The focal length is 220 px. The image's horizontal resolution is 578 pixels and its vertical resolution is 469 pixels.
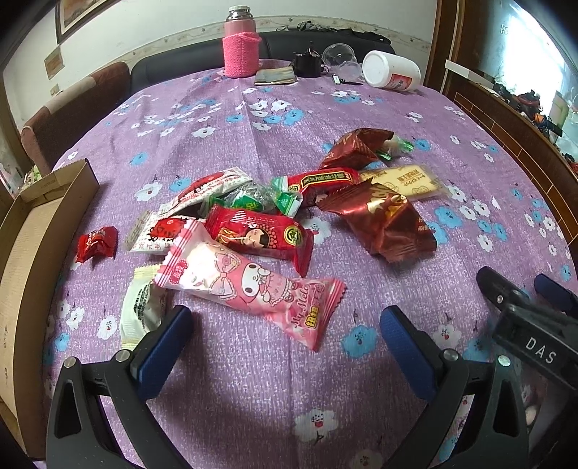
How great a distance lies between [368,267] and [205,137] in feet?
0.693

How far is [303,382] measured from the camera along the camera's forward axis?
0.094 metres

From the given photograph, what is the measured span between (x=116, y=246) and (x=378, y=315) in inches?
7.59

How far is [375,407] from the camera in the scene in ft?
0.273

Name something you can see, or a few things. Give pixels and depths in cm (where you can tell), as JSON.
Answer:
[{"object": "pink packet", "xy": [249, 284], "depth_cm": 10.0}, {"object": "box", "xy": [32, 231]}]

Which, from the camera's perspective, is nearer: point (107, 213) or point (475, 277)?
point (475, 277)

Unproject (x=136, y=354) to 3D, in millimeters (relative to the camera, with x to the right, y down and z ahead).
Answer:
(-59, 44, 65)

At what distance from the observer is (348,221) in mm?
128

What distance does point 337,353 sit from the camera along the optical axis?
0.335ft

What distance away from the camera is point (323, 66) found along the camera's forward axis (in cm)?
38.4

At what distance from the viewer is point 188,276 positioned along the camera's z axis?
0.101 metres

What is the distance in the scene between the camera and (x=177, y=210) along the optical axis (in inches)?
5.38

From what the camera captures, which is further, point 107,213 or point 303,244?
point 107,213

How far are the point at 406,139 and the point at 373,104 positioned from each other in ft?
0.372

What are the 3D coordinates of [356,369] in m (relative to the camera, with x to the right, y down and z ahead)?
(0.035, 0.065, 0.096)

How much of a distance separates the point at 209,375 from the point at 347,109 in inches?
12.90

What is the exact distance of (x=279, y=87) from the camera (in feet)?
1.064

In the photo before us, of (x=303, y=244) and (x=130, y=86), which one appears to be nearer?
(x=303, y=244)
